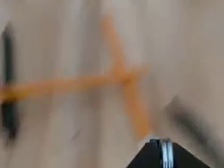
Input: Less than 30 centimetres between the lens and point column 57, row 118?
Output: Yes
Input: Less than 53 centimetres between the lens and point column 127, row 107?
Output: Yes
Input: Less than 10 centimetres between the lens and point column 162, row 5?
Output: No
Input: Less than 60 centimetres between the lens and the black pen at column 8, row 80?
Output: Yes
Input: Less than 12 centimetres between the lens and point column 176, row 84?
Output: No
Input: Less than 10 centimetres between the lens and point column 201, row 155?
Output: No
